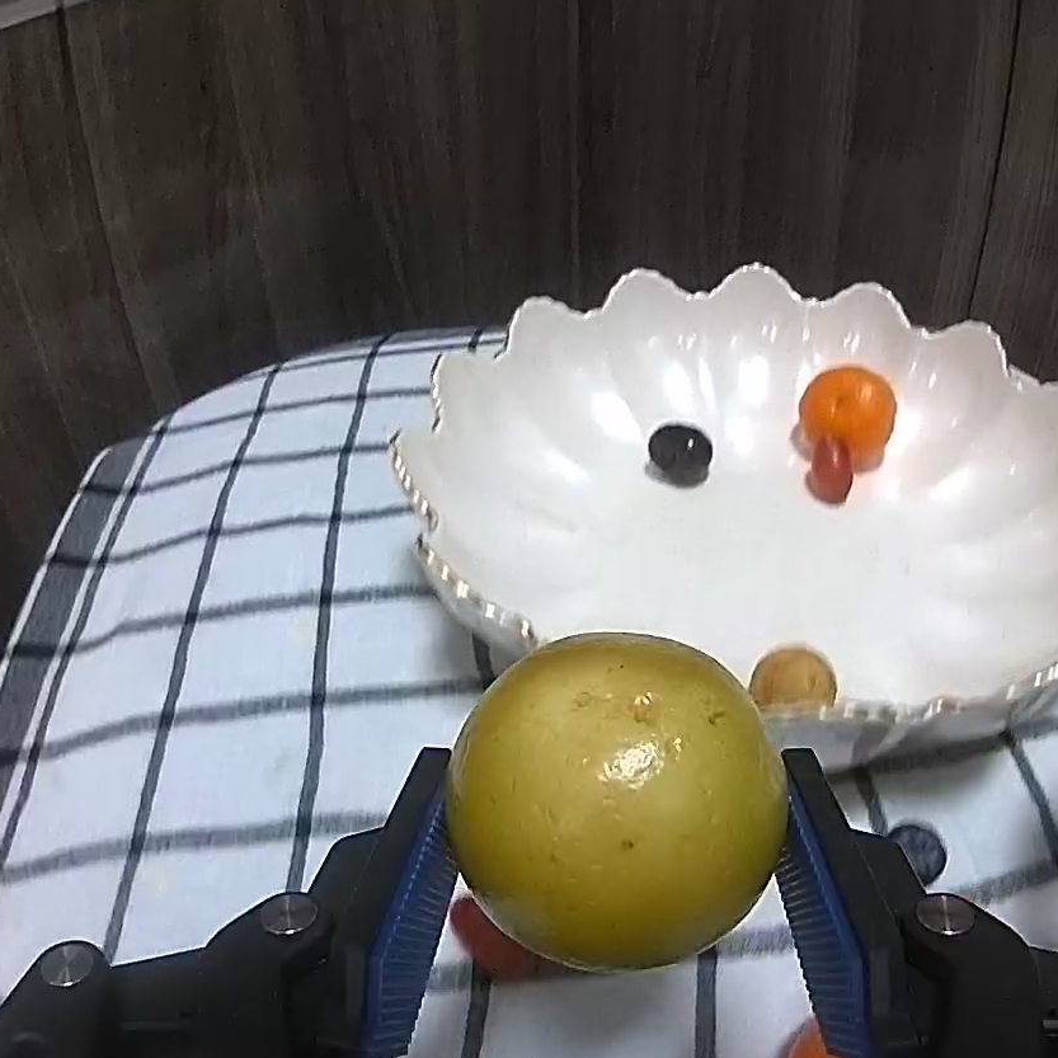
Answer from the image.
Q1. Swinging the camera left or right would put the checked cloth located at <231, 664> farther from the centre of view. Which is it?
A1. right

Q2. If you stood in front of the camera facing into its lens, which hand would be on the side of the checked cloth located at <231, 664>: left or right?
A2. right

